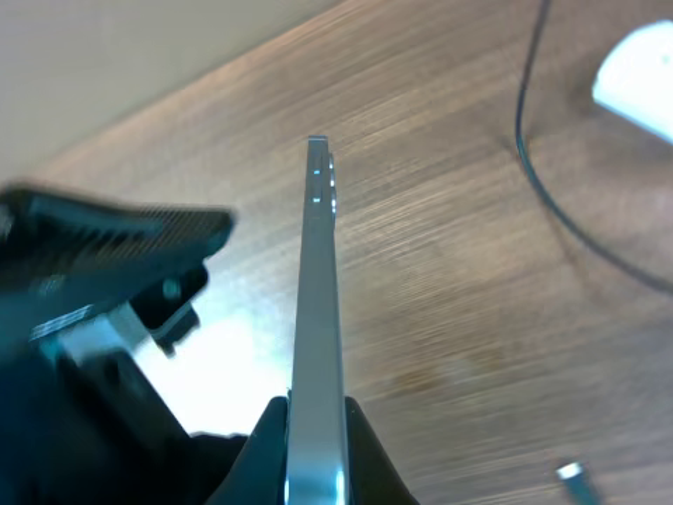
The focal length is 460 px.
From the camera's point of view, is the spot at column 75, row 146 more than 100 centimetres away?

No

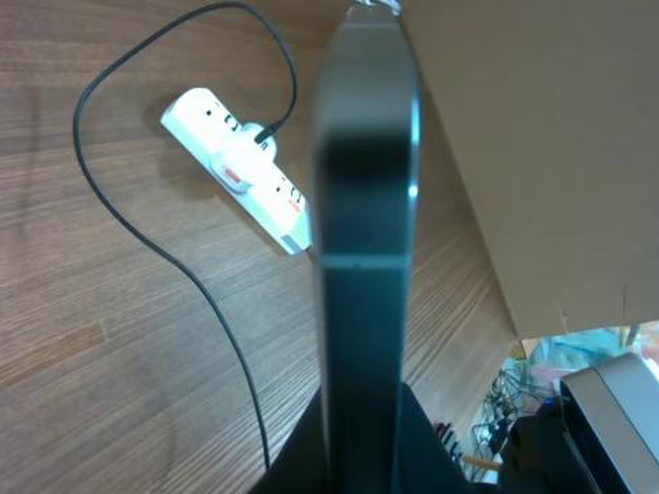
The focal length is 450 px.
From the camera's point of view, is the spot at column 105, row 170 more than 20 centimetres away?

Yes

